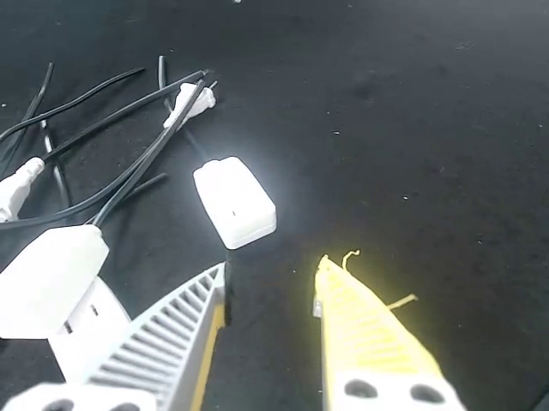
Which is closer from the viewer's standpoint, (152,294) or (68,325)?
(68,325)

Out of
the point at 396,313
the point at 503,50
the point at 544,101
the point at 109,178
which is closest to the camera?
the point at 396,313

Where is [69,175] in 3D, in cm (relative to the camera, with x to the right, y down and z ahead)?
(-12.0, -1.5, 24.1)

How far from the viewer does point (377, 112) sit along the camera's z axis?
0.921 feet

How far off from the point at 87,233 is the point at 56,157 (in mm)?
95

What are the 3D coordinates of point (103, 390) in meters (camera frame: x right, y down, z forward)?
(-0.029, 0.034, 0.071)

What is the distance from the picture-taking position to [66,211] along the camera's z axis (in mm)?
215

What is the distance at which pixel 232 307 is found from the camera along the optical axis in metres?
0.193

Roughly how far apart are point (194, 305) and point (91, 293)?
0.092m

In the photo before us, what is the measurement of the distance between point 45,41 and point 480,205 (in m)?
0.354

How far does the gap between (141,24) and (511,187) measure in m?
0.318

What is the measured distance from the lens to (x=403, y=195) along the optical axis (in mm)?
236

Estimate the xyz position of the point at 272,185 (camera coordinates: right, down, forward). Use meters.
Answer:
(0.005, -0.010, 0.239)

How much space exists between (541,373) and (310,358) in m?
0.106

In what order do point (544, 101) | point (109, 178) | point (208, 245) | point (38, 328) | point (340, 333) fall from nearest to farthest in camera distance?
point (340, 333) → point (38, 328) → point (208, 245) → point (109, 178) → point (544, 101)

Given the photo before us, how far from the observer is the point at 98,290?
0.175 m

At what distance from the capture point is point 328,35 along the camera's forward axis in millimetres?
339

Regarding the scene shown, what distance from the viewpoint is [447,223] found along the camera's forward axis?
224mm

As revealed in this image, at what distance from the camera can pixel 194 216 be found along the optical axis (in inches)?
8.84

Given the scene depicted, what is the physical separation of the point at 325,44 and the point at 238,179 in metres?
0.180

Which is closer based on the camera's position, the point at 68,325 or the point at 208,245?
the point at 68,325

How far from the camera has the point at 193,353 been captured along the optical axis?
8.7 centimetres

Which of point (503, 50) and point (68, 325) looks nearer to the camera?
point (68, 325)
